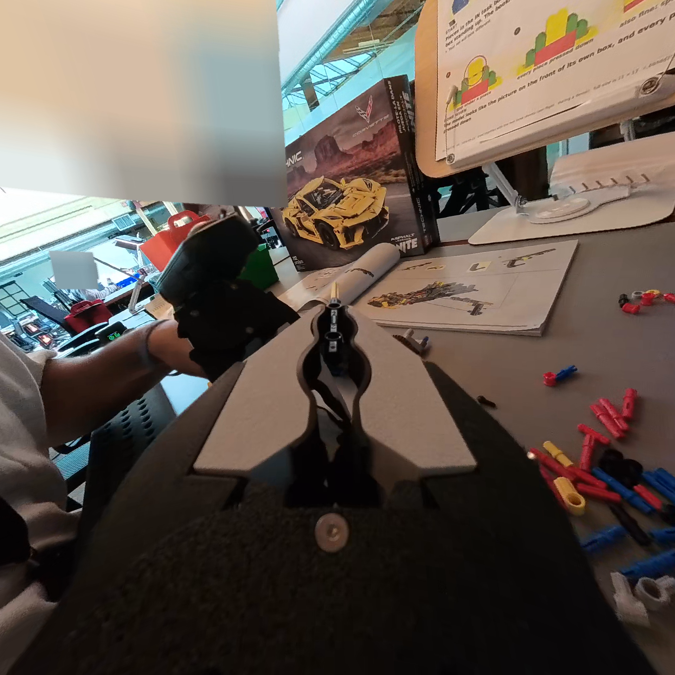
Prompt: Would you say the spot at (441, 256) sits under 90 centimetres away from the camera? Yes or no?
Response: Yes

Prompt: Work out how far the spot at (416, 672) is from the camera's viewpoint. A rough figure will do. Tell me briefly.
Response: Close to 4 centimetres.

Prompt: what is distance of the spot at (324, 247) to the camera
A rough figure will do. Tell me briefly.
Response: 66 centimetres or so.

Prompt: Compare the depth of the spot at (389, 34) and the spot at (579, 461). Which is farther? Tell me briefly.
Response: Farther: the spot at (389, 34)

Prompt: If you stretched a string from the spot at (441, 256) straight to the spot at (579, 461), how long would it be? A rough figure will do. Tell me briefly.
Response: Approximately 37 centimetres.

